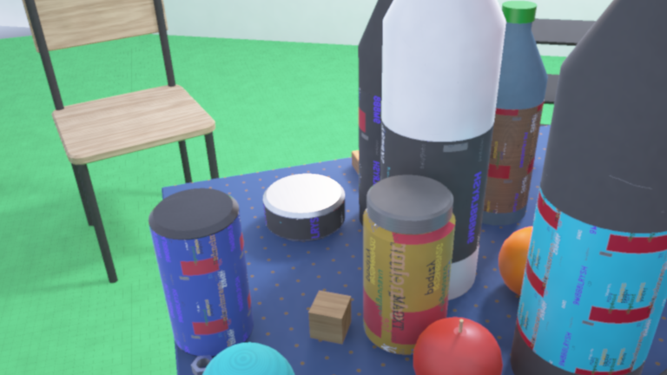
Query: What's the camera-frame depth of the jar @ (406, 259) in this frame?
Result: around 42 centimeters
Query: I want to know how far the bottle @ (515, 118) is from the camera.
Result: around 56 centimeters
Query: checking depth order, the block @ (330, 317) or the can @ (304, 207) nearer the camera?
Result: the block
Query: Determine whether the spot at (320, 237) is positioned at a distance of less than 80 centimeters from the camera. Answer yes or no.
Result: yes
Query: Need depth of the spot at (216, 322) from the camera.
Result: around 46 centimeters
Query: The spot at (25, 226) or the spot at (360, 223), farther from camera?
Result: the spot at (25, 226)
